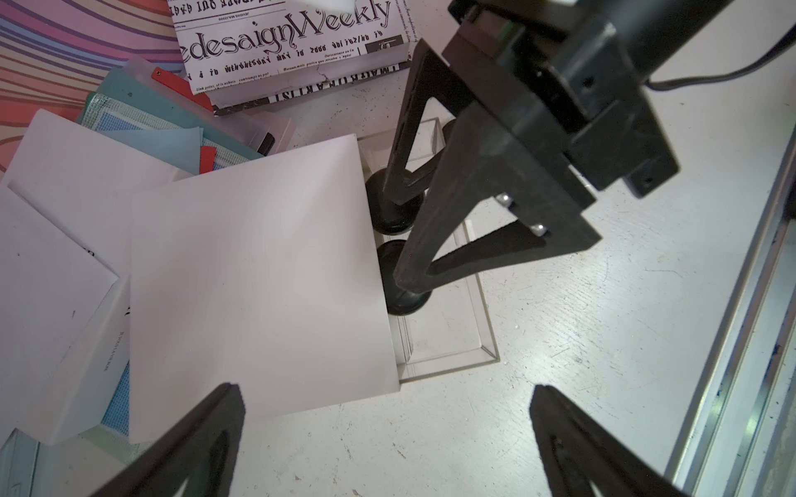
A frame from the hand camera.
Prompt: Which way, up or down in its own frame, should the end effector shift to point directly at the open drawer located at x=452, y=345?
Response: down

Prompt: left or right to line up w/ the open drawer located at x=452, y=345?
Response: right

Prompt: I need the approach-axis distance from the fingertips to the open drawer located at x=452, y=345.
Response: 154mm

